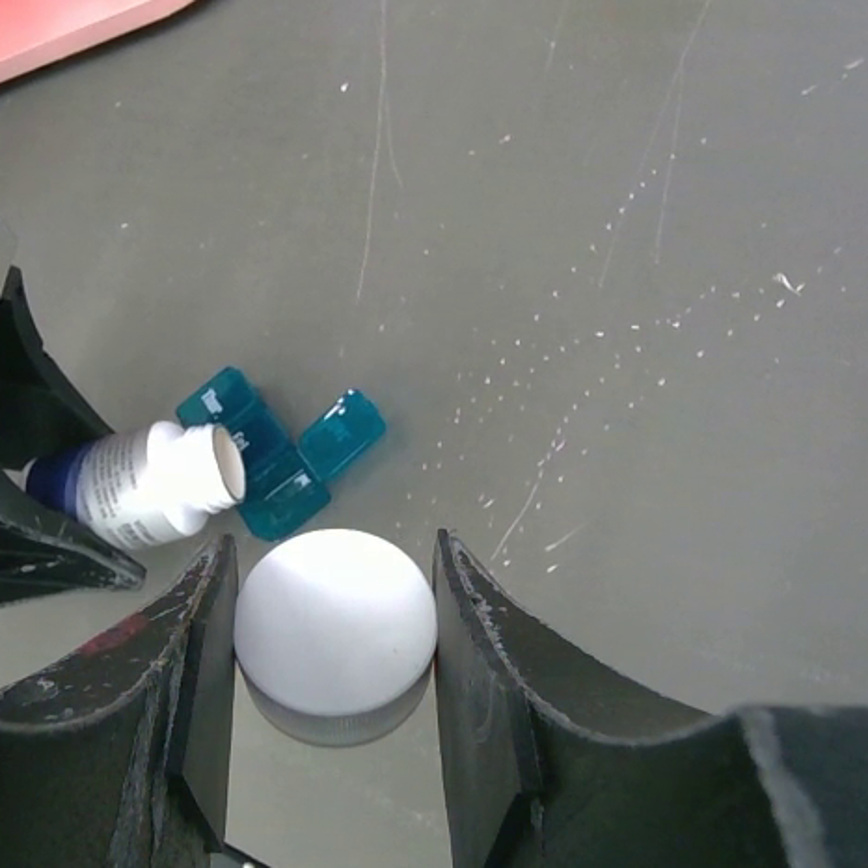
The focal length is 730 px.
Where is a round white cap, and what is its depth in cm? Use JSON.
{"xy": [336, 619], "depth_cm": 13.3}
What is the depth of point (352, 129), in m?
0.429
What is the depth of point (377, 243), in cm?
39.7
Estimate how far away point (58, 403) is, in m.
0.306
